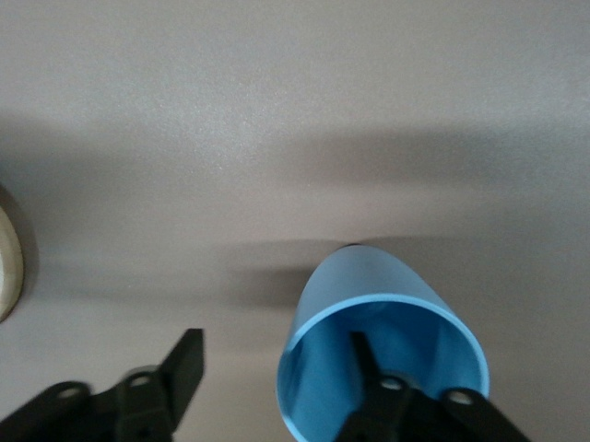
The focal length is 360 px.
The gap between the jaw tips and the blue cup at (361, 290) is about 63 millimetres.
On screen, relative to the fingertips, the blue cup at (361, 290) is higher.
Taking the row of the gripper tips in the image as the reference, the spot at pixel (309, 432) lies below it.
